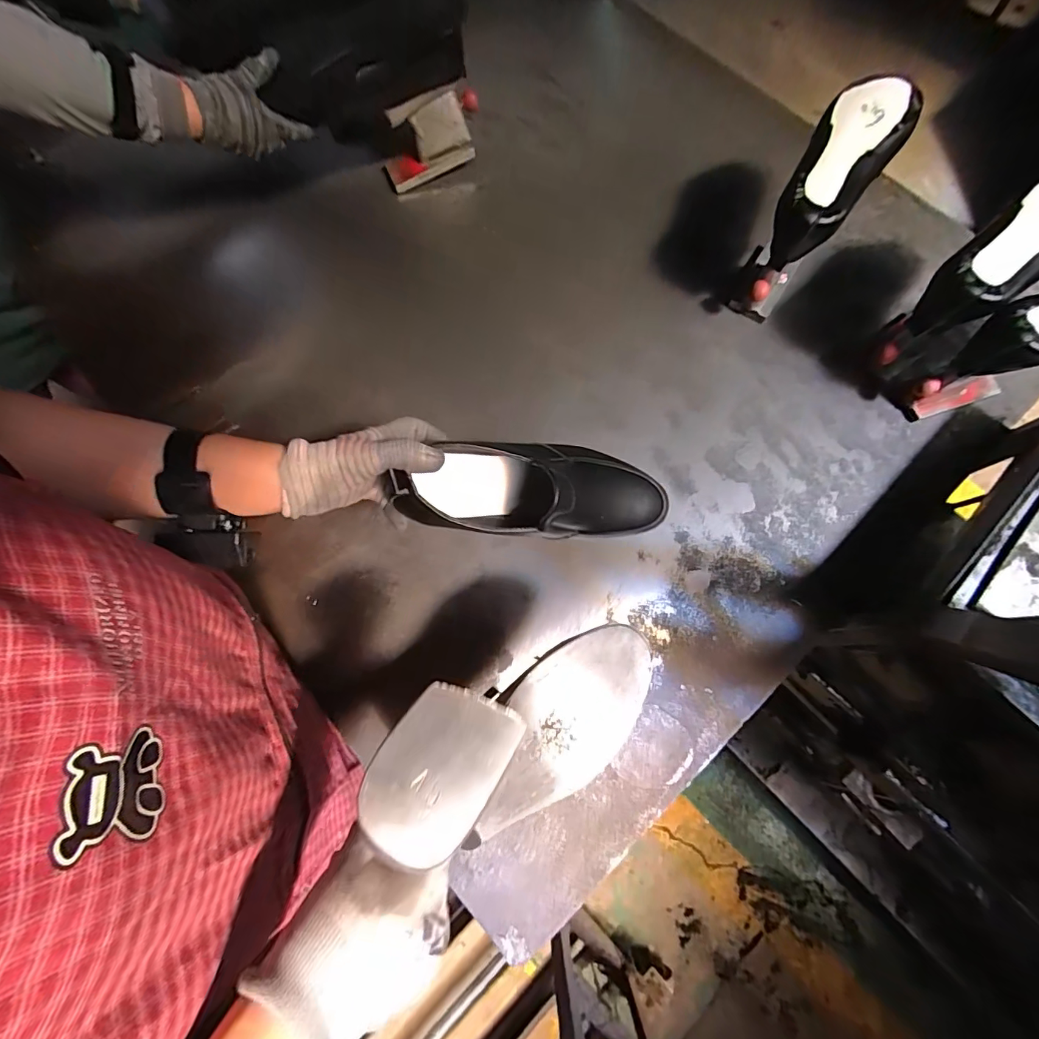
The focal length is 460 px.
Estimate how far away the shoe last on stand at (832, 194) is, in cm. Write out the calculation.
Edges: (903, 77), (725, 306)
True size across the line of sight ≈ 40.7 cm
Apparent size = √((903 − 725)² + (306 − 77)²) = 290 px
Distance = focal length × true size ÷ apparent size = 460 × 40.7 ÷ 290 = 64.6 cm
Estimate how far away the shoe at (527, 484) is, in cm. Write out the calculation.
Edges: (387, 484), (666, 493)
True size across the line of sight ≈ 27.1 cm
Apparent size = √((666 − 387)² + (493 − 484)²) = 279 px
Distance = focal length × true size ÷ apparent size = 460 × 27.1 ÷ 279 = 44.7 cm
